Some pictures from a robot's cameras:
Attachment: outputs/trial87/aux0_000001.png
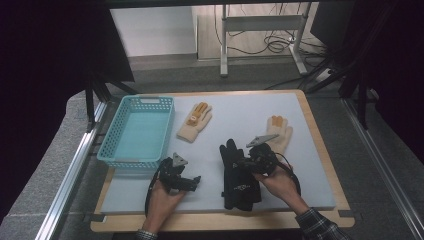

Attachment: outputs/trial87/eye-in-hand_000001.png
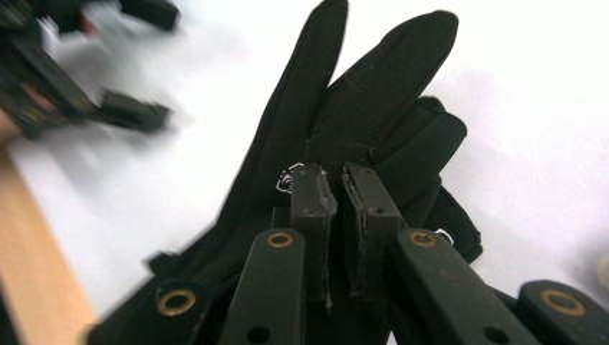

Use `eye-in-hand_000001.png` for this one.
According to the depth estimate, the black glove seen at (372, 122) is 130 millimeters from the camera.
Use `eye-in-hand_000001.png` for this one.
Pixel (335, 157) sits 128 millimeters from the camera.
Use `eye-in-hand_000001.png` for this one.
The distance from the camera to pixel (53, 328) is 171 millimeters.
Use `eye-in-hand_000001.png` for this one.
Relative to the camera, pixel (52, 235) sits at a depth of 193 millimeters.
